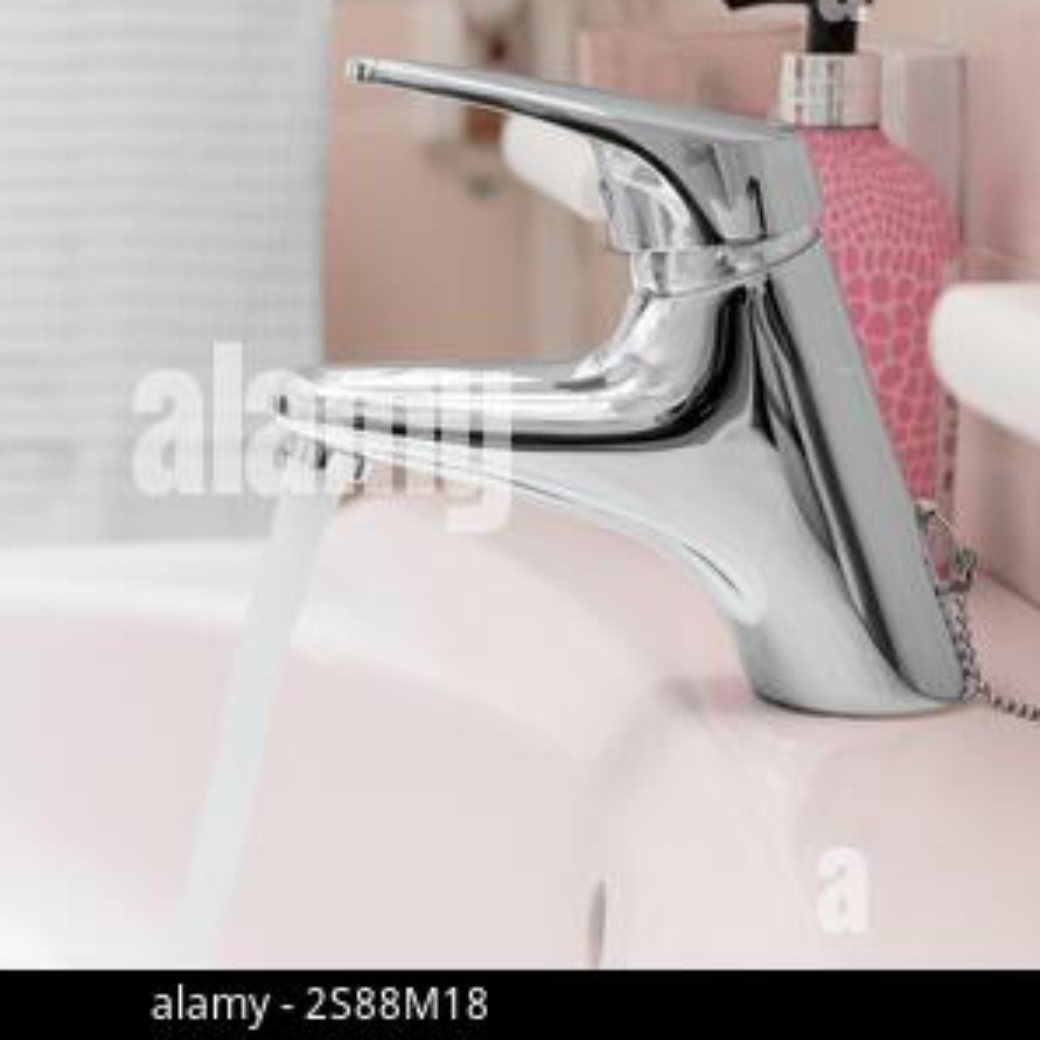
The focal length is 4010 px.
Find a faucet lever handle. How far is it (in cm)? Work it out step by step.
Position in the image: (649, 155)
Edges: (351, 61), (817, 218)
Size in pixels = sqrt((817 - 351)^2 + (218 - 61)^2) = 492 px
Real size: about 12.2 cm
Depth = focal length * real size / size in pixels = 4010 * 12.2 / 492 = 99.4 cm
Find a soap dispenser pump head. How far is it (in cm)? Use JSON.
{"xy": [824, 61], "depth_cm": 109.4}
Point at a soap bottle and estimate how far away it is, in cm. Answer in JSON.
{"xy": [873, 222], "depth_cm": 109.9}
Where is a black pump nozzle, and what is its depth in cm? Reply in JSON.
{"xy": [821, 15], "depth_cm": 109.0}
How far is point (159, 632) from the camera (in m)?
1.30
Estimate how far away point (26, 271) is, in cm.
143.5
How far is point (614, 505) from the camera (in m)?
1.03
